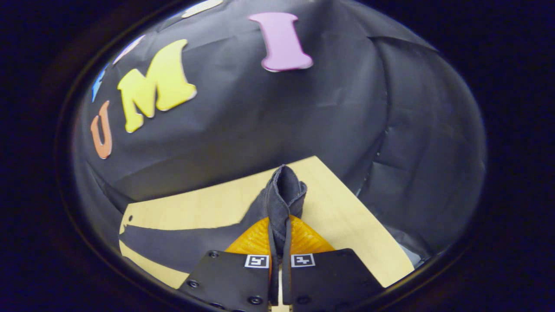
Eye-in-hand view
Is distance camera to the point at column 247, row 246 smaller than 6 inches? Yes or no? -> Yes.
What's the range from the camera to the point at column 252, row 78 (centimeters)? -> 35.4
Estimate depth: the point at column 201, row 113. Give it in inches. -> 14.5
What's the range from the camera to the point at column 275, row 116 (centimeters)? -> 45.1
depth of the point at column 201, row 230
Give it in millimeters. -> 305
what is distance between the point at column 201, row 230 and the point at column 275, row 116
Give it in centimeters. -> 47.3
